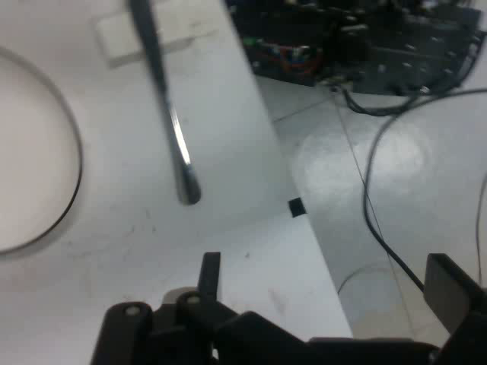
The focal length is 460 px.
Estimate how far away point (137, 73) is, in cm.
39.5
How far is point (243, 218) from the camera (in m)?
0.439
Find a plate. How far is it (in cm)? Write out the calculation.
Location: (46, 189)
Opposite edges: (41, 72), (41, 238)
Span in the image = 238 - 72 = 166 px
Physical span ≈ 14.5 cm
Depth = focal length * physical span / span in the image = 460 * 14.5 / 166 = 40.2 cm
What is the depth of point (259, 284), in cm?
45.8
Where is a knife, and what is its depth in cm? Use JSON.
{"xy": [179, 153], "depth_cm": 41.6}
